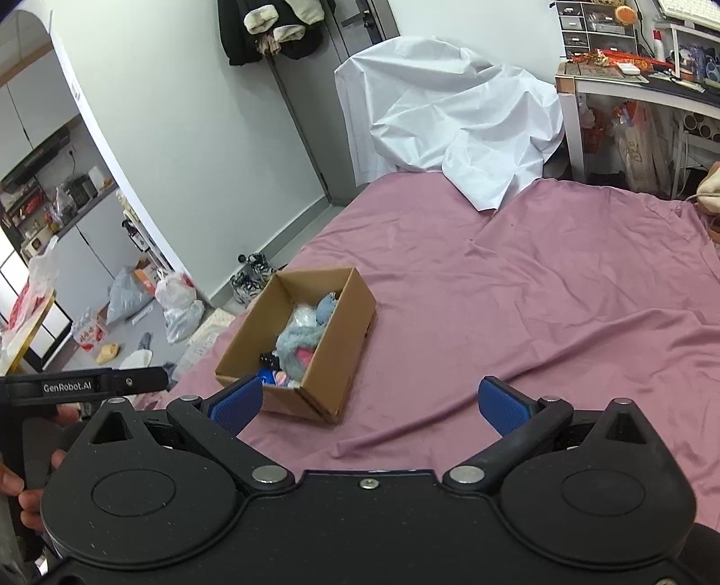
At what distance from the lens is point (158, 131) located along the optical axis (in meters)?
1.101

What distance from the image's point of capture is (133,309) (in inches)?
70.85

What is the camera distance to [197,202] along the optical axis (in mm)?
1347

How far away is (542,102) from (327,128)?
1.183 meters

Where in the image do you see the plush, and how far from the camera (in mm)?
[295, 342], 401 mm

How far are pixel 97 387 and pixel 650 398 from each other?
494mm

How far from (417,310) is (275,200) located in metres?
1.411

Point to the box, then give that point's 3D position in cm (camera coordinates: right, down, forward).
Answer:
(333,360), at (-4.1, 7.5, 39.1)

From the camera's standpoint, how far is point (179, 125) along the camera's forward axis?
3.812ft

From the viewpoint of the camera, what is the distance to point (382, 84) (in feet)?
2.665

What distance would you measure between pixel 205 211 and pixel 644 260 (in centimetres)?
158.3

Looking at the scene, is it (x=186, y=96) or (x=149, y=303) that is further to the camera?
(x=149, y=303)

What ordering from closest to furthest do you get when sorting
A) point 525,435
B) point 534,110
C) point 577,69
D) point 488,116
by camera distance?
1. point 525,435
2. point 577,69
3. point 534,110
4. point 488,116

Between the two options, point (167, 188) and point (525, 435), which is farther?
point (167, 188)

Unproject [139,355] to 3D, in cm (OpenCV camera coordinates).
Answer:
(-120.6, 30.5, 145.6)

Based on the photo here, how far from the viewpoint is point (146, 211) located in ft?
3.846

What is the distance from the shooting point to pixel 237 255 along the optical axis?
158.0 centimetres

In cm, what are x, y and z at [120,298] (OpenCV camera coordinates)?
(-162.9, 0.5, 177.3)

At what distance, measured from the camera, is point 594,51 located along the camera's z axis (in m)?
0.542
